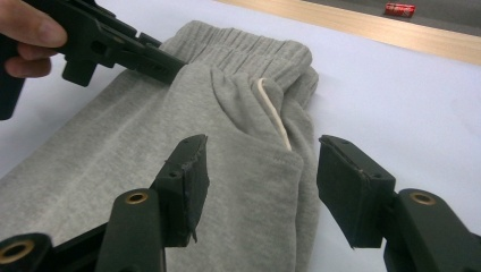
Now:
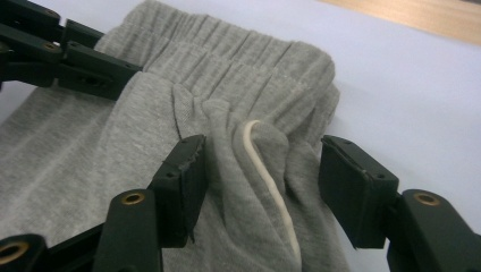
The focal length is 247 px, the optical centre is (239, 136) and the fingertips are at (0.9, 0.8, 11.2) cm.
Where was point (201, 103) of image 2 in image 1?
[230, 77]
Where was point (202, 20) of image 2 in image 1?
[229, 31]
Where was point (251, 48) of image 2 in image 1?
[261, 45]
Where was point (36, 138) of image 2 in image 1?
[119, 105]
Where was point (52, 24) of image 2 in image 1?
[131, 33]
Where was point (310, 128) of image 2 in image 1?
[297, 93]
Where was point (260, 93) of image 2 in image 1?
[266, 67]
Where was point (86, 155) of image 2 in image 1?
[154, 113]
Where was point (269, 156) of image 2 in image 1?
[272, 97]
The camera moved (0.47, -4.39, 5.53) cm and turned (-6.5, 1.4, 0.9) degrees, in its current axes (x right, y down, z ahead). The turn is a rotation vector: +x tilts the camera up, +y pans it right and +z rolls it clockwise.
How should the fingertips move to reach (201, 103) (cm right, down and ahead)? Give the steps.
Same point in image 1: (230, 77)
Lens distortion: small
Without the rotation = (230, 77) rotated by (6.5, -1.4, -0.9) degrees = (222, 47)
Shift in y = 47 - 103 = -56 px
Pixels from centre = 47 - 136 = -89 px
Depth = (focal length * move down - pixels from centre * move ahead) / shift = (247 * (-4.39) - (-89) * 5.53) / (-56) = (-1084.33 - (-492.17)) / (-56) = -592.16 / (-56) = 10.6 cm
Right of the camera = (x - centre x) * depth / focal length = (201 - 239) * 10.6 / 247 = -1.6 cm
Down from the camera = (y - centre y) * depth / focal length = (103 - 136) * 10.6 / 247 = -1.4 cm
Offset = (right, down, depth) - fingertips = (-1.6, -1.4, 10.6) - (0.9, 0.8, 11.2) = (-2.5, -2.2, -0.6) cm
Between the fingers? no
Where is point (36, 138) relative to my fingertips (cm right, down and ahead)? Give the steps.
Same point in image 1: (119, 105)
Lens distortion: small
Without the rotation = (119, 105) rotated by (6.5, -1.4, -0.9) degrees = (108, 77)
Shift in x = 108 - 36 = 72 px
Pixels from centre = 108 - 239 = -131 px
Depth = (focal length * move right - pixels from centre * move ahead) / shift = (247 * 0.47 - (-131) * 5.53) / 72 = (116.09 - (-724.43)) / 72 = 840.52 / 72 = 11.7 cm
Right of the camera = (x - centre x) * depth / focal length = (36 - 239) * 11.7 / 247 = -9.6 cm
Down from the camera = (y - centre y) * depth / focal length = (138 - 136) * 11.7 / 247 = 0.1 cm
Offset = (right, down, depth) - fingertips = (-9.6, 0.1, 11.7) - (0.9, 0.8, 11.2) = (-10.5, -0.7, 0.5) cm
Between the fingers? no
